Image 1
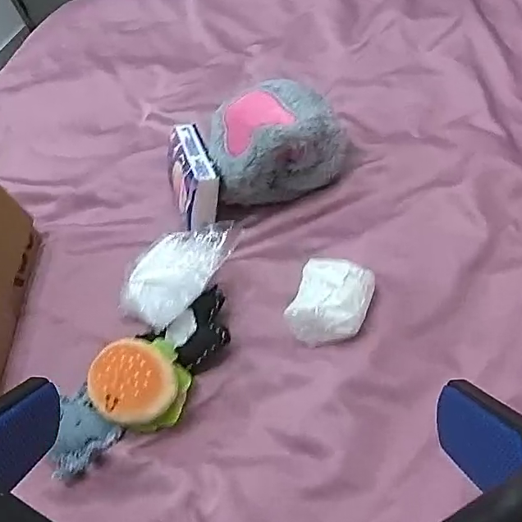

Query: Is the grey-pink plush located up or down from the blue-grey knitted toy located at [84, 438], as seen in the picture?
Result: up
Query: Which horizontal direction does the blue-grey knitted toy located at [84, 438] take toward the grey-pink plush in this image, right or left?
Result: right
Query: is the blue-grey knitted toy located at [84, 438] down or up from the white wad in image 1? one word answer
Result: down
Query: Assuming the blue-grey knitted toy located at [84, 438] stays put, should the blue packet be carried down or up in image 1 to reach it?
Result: down
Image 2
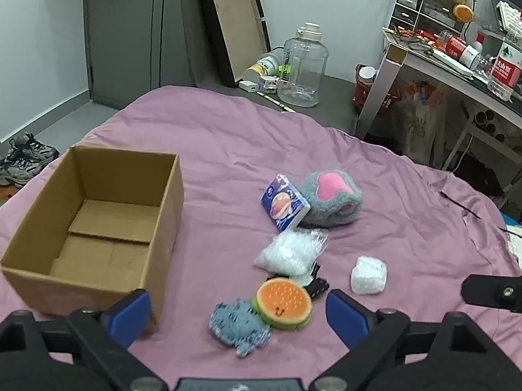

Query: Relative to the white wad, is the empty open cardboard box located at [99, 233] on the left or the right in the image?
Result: left
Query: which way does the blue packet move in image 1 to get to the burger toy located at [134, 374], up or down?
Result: down
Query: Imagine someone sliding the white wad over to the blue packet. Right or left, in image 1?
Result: left
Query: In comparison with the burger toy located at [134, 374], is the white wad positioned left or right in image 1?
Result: right
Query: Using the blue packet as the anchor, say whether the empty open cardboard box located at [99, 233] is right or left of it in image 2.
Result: left
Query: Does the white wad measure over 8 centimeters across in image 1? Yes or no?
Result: no
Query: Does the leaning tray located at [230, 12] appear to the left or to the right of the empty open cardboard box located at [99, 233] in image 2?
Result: right
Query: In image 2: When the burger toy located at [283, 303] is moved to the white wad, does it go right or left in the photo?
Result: right
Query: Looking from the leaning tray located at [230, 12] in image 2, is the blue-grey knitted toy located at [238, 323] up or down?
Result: down
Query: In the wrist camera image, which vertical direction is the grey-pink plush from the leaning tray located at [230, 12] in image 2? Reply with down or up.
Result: down
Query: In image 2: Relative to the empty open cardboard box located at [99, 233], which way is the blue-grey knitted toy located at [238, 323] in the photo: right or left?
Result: right
